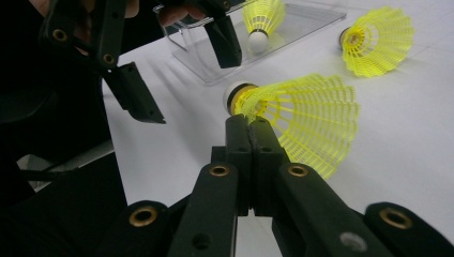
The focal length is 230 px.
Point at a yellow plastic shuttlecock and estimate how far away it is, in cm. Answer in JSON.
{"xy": [376, 41], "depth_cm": 24.1}
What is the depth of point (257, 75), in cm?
28.7
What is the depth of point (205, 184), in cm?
6.6
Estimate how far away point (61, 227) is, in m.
0.252
